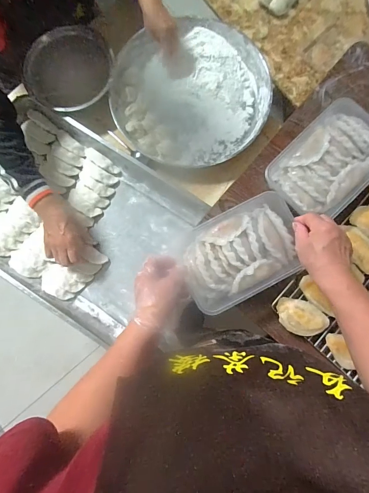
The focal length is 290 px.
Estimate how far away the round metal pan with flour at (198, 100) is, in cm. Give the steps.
Endpoints: (108, 94), (272, 94)
Real span ≈ 41.6 cm
Span in the image = 272 − 108 = 164 px
Depth = focal length × real span ÷ span in the image = 290 × 41.6 ÷ 164 = 73.6 cm
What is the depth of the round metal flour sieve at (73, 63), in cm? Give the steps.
Endpoints: (23, 67), (112, 67)
Real span ≈ 21.7 cm
Span in the image = 112 − 23 = 89 px
Depth = focal length × real span ÷ span in the image = 290 × 21.7 ÷ 89 = 70.7 cm
